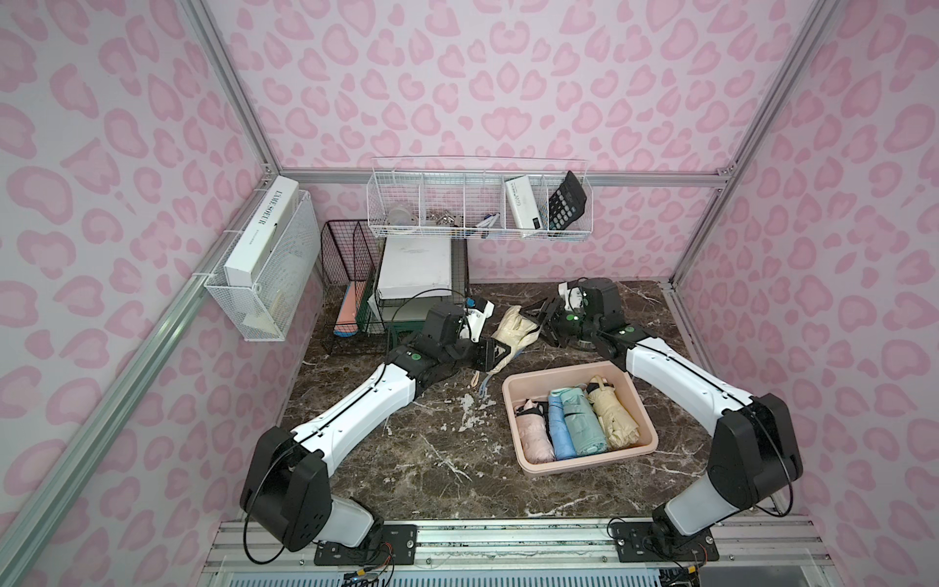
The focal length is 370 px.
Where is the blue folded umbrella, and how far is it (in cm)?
(564, 448), 79.3 cm
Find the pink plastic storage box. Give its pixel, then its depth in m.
(570, 416), 0.821 m
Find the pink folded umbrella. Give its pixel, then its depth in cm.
(537, 440), 81.6 cm
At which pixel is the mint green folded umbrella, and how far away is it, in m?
(586, 435), 0.768 m
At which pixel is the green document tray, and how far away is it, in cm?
(413, 312), 62.6 cm
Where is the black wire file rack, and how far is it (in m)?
(363, 308), 1.076 m
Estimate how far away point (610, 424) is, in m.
0.79
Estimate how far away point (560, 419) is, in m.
0.84
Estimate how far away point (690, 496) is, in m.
0.58
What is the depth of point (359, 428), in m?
0.48
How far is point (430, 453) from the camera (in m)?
0.87
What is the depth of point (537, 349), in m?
1.06
